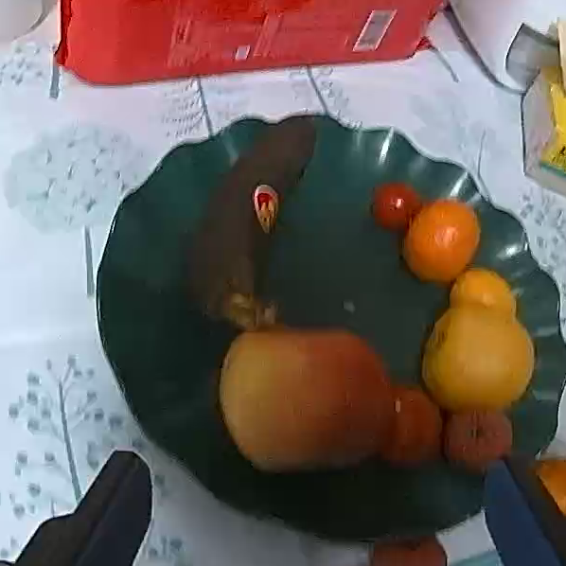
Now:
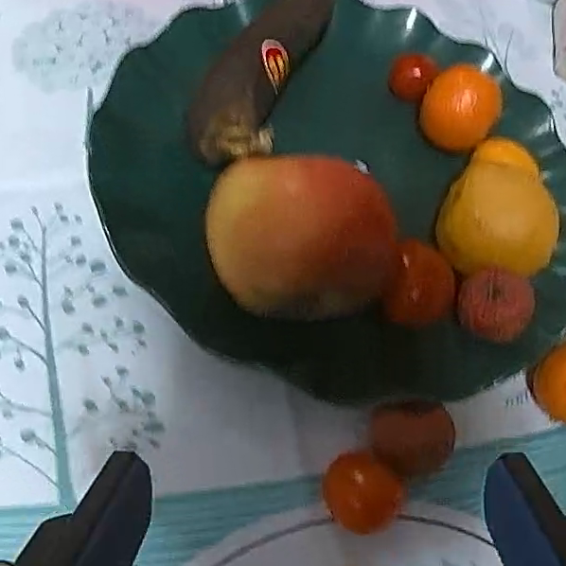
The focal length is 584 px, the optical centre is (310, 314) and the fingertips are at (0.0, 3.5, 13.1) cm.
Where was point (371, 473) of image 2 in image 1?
out of view
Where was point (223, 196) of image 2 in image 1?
[235, 370]
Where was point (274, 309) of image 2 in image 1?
[285, 469]
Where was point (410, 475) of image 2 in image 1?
out of view
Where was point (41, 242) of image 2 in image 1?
[59, 398]
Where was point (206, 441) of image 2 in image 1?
out of view
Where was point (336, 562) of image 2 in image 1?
out of view
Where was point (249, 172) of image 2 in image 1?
[257, 347]
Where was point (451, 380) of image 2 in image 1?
[441, 512]
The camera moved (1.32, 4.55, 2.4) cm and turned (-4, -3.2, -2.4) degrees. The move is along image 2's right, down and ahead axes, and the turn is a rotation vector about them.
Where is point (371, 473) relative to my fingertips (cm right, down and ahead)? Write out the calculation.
Same point in image 1: out of view, so can't triangulate
Estimated depth ≈ 18.9 cm
Right of the camera ≈ 2.0 cm
Down from the camera ≈ 5.3 cm
Offset = (right, down, depth) - fingertips = (2.0, 5.3, 18.9) - (0.0, 3.5, 13.1) = (2.0, 1.8, 5.8) cm
Between the fingers? no
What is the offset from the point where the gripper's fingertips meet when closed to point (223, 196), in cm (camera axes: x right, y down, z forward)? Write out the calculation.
Same point in image 1: (235, 370)
Lens distortion: small
Corrected for the turn = (235, 370) rotated by (4, 3.2, 2.4) degrees = (267, 326)
Shift in y = 326 - 196 = 130 px
Pixels from centre = 326 - 314 = 12 px
Depth = (focal length × move down - pixels from centre × move ahead) / shift = (584 × 4.55 - 12 × 2.4) / 130 = (2657.2 - 28.8) / 130 = 2628.4 / 130 = 20.2 cm
Right of the camera = (x - centre x) × depth / focal length = (223 - 310) × 20.2 / 584 = -3.0 cm
Down from the camera = (y - centre y) × depth / focal length = (196 - 314) × 20.2 / 584 = -4.1 cm
Offset = (right, down, depth) - fingertips = (-3.0, -4.1, 20.2) - (0.0, 3.5, 13.1) = (-3.0, -7.6, 7.1) cm
Between the fingers? no
